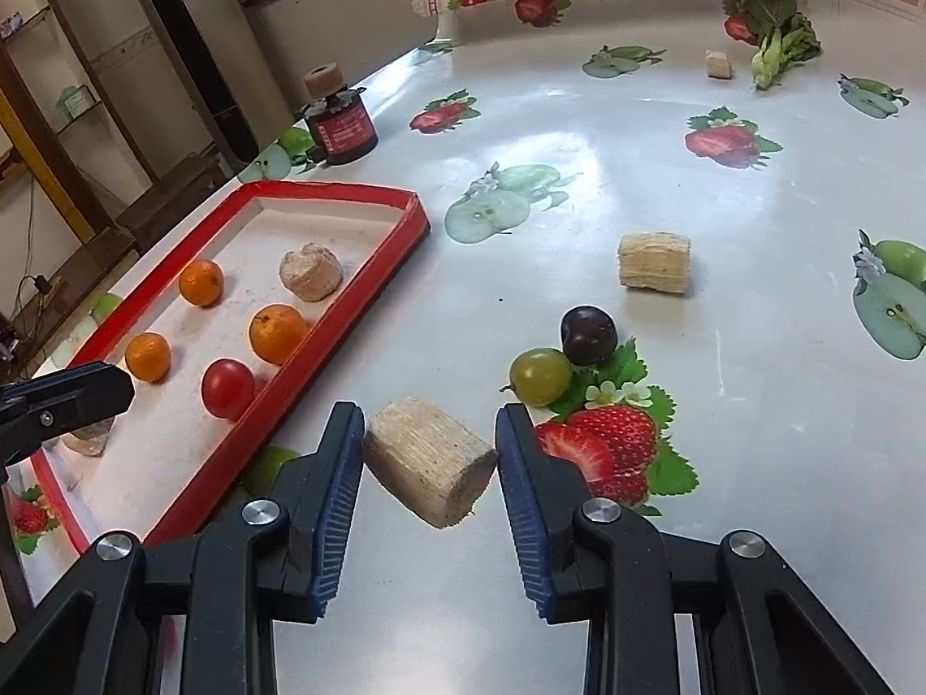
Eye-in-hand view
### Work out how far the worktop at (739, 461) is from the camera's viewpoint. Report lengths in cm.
About 16.5cm

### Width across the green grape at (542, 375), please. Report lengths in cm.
About 2.7cm

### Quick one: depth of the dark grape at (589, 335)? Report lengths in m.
About 0.212m

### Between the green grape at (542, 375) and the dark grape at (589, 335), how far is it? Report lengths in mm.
About 29mm

